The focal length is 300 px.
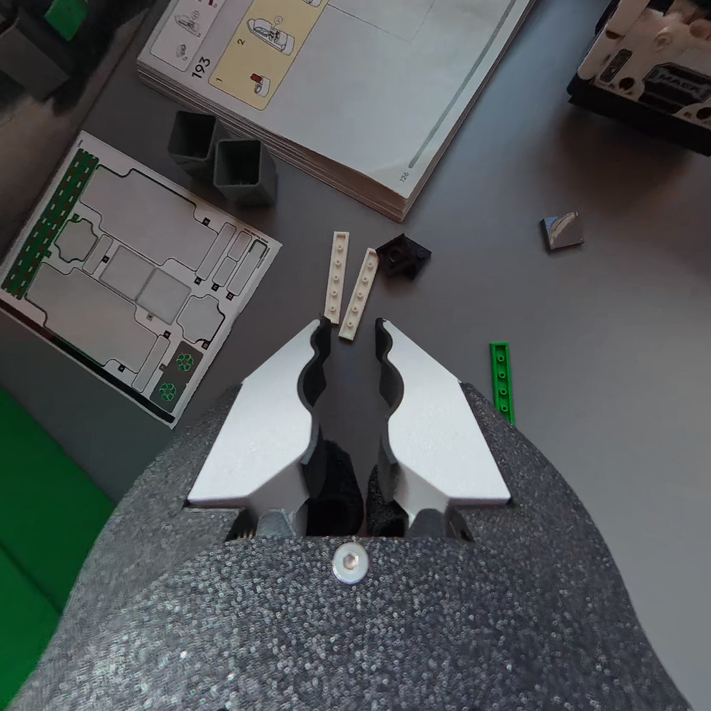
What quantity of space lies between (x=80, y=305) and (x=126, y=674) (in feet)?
0.655

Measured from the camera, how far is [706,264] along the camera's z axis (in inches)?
5.42

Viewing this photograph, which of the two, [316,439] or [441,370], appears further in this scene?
[441,370]

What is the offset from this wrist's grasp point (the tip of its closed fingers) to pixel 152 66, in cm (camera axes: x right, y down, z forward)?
(-11.4, -14.8, 1.5)

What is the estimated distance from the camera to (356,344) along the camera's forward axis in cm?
15.5

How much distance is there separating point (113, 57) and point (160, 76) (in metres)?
0.034

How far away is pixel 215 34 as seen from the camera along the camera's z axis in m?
0.164

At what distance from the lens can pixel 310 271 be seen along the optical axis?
0.159 m

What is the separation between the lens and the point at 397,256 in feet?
0.486

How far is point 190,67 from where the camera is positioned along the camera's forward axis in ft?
0.542

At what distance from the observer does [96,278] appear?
0.566 ft

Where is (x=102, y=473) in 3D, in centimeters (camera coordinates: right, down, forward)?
(-14.3, 6.7, 16.8)

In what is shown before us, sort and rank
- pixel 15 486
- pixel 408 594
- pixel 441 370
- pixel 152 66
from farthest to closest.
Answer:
1. pixel 152 66
2. pixel 15 486
3. pixel 441 370
4. pixel 408 594

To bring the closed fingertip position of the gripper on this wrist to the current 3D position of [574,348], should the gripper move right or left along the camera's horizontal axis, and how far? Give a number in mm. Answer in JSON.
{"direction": "right", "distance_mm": 105}

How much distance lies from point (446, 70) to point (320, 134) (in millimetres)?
70

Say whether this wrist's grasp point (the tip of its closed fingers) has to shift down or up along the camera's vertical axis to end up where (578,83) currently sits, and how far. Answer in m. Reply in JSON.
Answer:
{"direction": "up", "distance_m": 0.105}

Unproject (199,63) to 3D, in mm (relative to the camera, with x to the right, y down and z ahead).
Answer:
(-86, -161, 165)

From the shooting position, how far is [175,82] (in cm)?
16.6

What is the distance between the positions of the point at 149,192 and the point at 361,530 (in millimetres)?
220

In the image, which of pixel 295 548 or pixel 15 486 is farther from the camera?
pixel 15 486

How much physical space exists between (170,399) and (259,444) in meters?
0.120

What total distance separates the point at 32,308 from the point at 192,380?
110 millimetres

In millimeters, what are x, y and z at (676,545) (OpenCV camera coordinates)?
(145, 86, 135)

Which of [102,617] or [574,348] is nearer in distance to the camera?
[102,617]

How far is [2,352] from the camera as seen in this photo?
17.8cm

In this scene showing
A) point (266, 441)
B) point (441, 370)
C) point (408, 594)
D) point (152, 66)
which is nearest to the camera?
point (408, 594)

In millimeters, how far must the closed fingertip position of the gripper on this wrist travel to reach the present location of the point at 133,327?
127
